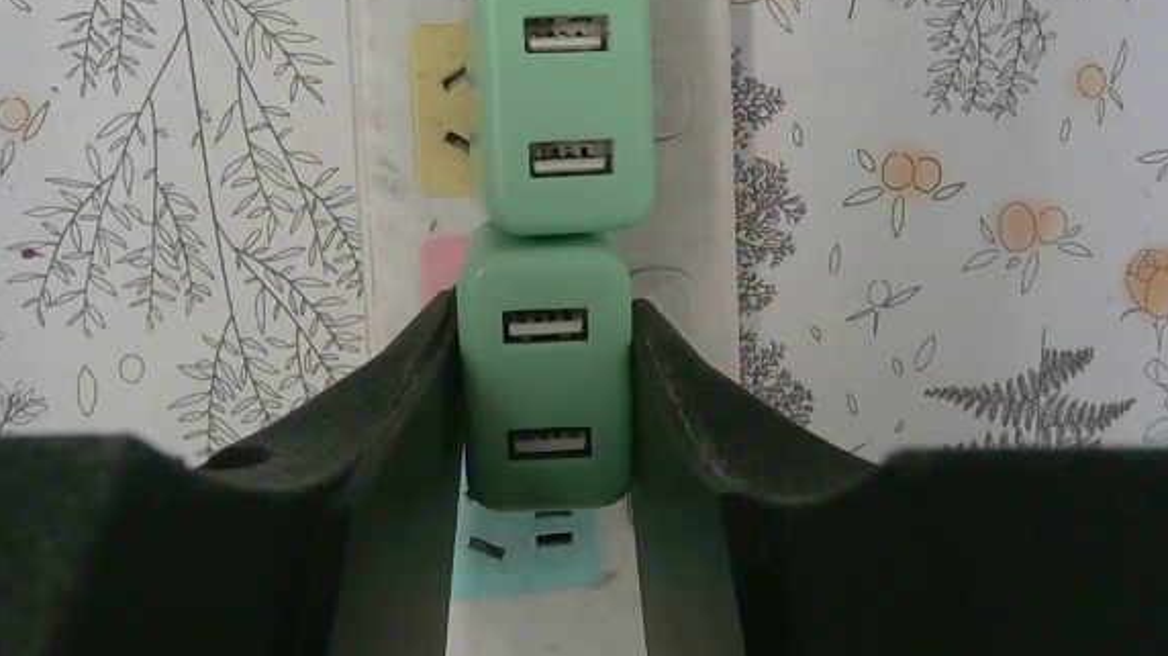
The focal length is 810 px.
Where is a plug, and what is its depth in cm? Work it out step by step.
Pixel: (544, 305)
Edge pixels: (543, 239), (547, 506)
Span in the image = √((547 − 543)² + (506 − 239)²) = 267 px
Actual span ≈ 4.1 cm
Distance = focal length × actual span ÷ span in the image = 810 × 4.1 ÷ 267 = 12.4 cm
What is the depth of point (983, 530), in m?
0.034
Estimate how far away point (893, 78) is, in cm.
20.3
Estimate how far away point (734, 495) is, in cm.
6.3
